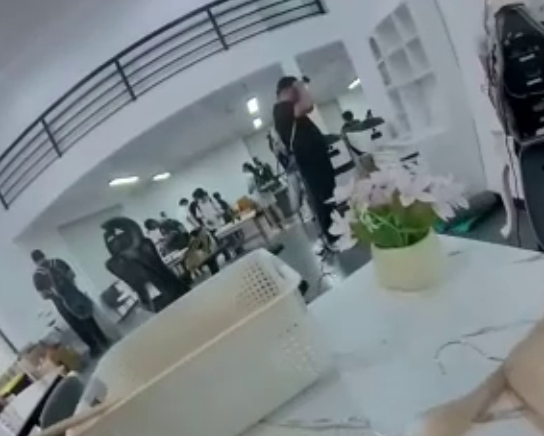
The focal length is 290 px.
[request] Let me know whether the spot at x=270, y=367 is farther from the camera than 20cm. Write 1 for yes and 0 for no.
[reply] 1
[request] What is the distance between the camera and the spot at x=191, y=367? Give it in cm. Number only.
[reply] 29.1
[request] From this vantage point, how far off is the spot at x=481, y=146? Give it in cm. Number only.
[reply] 215.9
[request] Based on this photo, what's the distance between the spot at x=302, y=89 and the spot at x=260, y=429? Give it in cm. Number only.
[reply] 280.3
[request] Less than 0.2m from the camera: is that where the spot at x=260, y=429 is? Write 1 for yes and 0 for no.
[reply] 0
